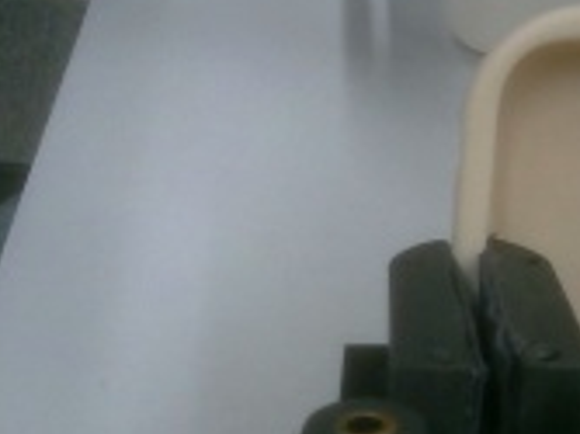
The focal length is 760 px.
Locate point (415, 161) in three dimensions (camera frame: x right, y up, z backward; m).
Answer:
(0.042, 0.018, -0.249)

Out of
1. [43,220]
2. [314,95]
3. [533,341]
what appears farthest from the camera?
[314,95]

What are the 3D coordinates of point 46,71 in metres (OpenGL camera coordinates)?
(-0.315, 0.191, -1.059)

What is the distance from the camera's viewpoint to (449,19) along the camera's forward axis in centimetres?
27.7

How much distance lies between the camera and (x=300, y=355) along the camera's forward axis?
0.667 ft

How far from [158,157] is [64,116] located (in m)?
0.03

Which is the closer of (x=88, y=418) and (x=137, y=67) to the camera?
(x=88, y=418)

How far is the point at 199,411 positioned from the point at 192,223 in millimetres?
59

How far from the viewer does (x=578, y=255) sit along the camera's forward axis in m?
0.13

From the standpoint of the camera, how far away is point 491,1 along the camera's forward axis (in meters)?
0.26

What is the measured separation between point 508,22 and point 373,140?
0.225ft

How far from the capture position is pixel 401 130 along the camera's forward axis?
258 millimetres

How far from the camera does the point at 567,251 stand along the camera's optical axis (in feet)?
0.42

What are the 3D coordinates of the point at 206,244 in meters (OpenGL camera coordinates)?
(-0.023, -0.008, -0.223)

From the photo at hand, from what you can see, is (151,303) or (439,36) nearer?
(151,303)

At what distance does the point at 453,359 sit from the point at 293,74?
0.20m

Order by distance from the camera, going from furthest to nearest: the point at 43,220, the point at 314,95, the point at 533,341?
1. the point at 314,95
2. the point at 43,220
3. the point at 533,341

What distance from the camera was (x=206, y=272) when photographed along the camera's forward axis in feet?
0.71

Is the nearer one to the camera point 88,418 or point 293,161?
point 88,418

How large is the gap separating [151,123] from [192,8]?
0.193 ft

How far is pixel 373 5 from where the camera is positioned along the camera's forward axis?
0.30m

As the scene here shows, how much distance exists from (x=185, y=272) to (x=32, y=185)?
0.175 ft

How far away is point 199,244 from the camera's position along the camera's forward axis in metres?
0.22
